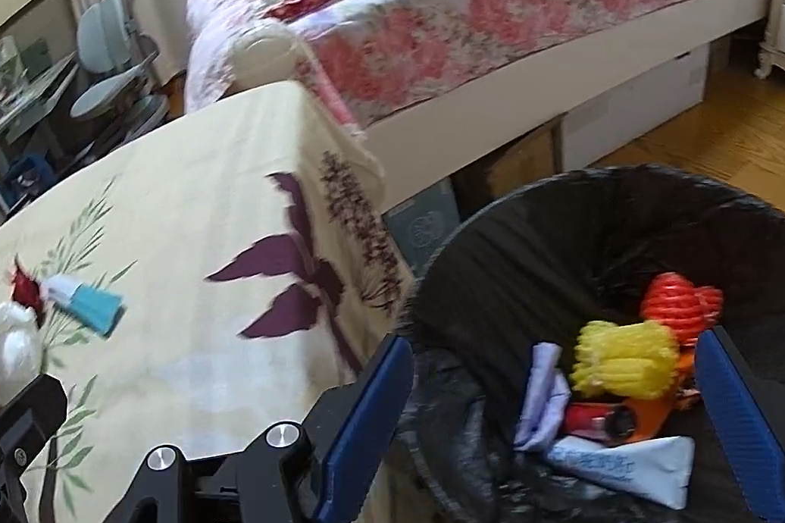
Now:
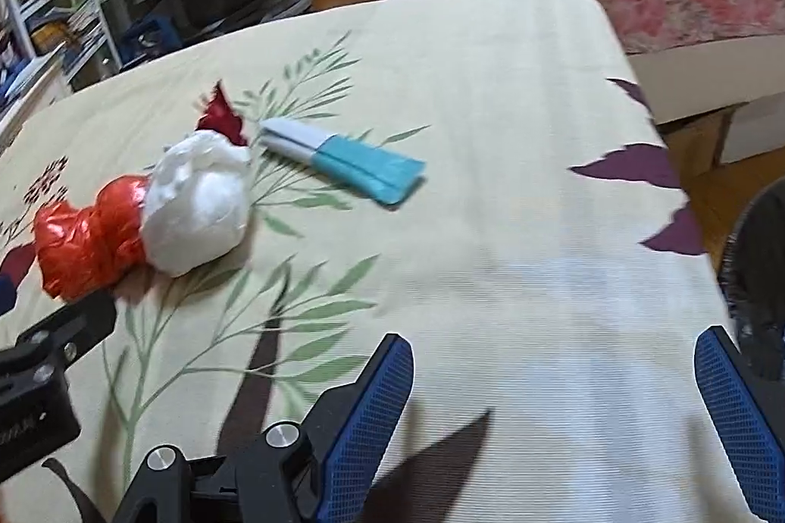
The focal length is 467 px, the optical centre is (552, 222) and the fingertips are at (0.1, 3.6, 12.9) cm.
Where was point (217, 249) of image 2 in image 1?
[21, 387]
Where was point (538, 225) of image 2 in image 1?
[178, 332]
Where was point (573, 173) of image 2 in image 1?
[208, 282]
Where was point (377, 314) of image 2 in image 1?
[96, 416]
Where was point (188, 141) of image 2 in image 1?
out of view
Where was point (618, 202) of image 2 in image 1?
[233, 300]
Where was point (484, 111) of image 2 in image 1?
[171, 236]
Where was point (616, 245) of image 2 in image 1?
[222, 339]
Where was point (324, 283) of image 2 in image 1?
[75, 400]
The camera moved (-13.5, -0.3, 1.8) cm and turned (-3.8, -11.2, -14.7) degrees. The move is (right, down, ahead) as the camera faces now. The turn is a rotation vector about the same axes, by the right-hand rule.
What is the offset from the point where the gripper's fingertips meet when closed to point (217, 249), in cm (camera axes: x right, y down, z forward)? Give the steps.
Match in image 1: (21, 387)
Lens distortion: too large to triangulate
Depth by eye ≈ 14.1 cm
Right of the camera ≈ -12.5 cm
Down from the camera ≈ 1.0 cm
Offset = (right, down, depth) - fingertips = (-12.5, 1.0, 14.1) - (0.1, 3.6, 12.9) = (-12.6, -2.6, 1.2) cm
Between the fingers? no
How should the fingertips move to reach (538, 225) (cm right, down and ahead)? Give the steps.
Match in image 1: (178, 332)
Lens distortion: too large to triangulate
Depth by eye ≈ 16.8 cm
Right of the camera = (x - centre x) × depth / focal length = (538 - 552) × 16.8 / 467 = -0.5 cm
Down from the camera = (y - centre y) × depth / focal length = (225 - 222) × 16.8 / 467 = 0.1 cm
Offset = (right, down, depth) - fingertips = (-0.5, 0.1, 16.8) - (0.1, 3.6, 12.9) = (-0.6, -3.5, 3.9) cm
Between the fingers? no
